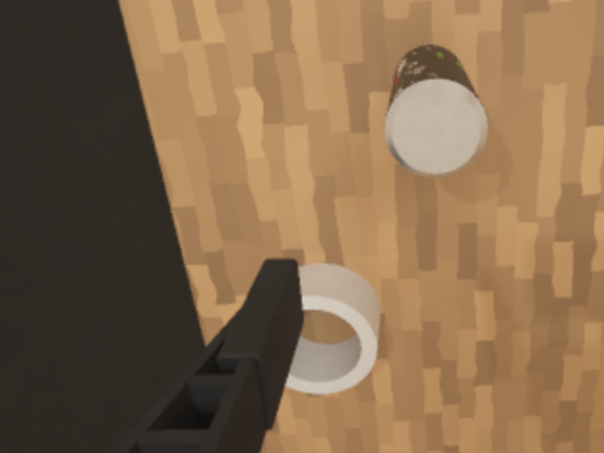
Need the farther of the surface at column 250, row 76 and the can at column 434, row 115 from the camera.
My answer is the surface at column 250, row 76.
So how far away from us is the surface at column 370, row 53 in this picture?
The surface at column 370, row 53 sits about 36.1 cm away.
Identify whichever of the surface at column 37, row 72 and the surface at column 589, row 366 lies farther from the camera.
That would be the surface at column 37, row 72.
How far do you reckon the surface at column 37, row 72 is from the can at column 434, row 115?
Estimated: 114.2 cm.
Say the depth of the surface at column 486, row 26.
It's 33.3 cm away.
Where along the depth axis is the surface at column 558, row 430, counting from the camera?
Somewhere near 49.3 cm.
